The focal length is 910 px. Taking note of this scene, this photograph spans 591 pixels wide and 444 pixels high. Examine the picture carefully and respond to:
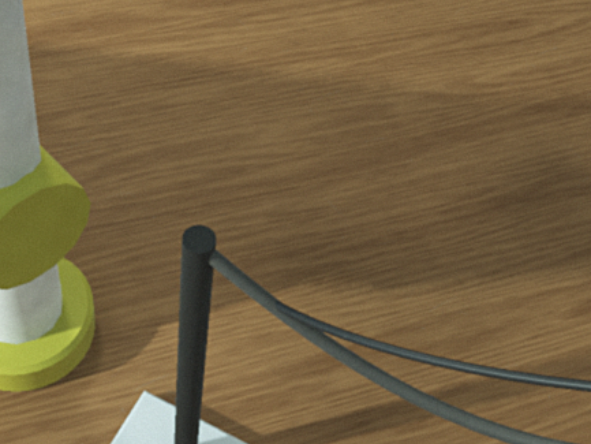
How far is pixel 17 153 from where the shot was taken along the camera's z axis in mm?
516

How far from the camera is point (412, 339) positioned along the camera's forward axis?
0.76 meters

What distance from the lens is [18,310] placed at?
25.05 inches

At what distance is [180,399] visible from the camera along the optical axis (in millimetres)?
566

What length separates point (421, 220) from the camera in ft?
2.73

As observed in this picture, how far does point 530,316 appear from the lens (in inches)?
30.93

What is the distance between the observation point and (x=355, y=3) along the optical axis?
100.4 cm

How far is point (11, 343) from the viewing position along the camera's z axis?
26.39 inches
